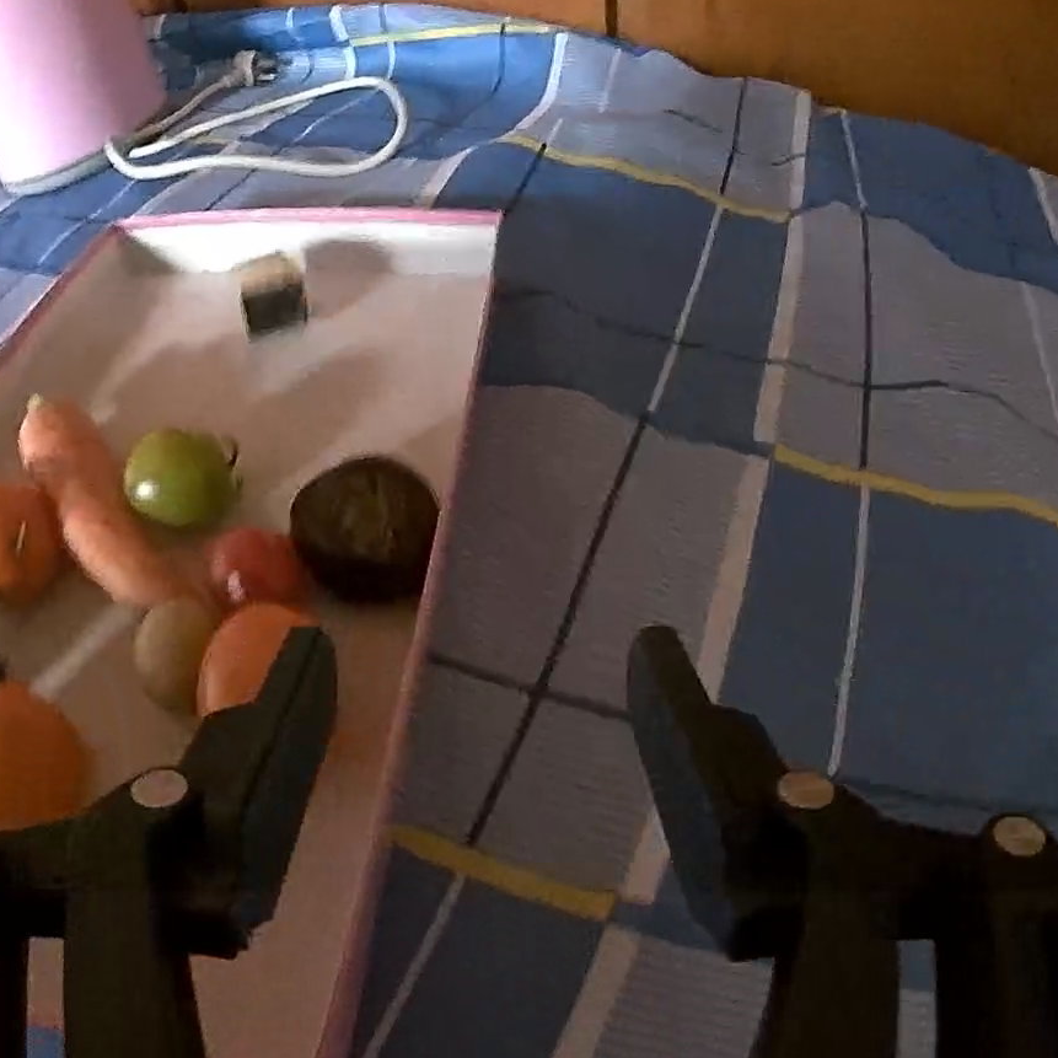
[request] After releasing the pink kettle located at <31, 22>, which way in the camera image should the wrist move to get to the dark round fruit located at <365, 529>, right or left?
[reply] right
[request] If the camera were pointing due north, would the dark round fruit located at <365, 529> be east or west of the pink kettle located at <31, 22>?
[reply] east
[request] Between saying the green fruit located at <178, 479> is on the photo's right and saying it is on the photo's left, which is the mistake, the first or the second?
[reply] the first
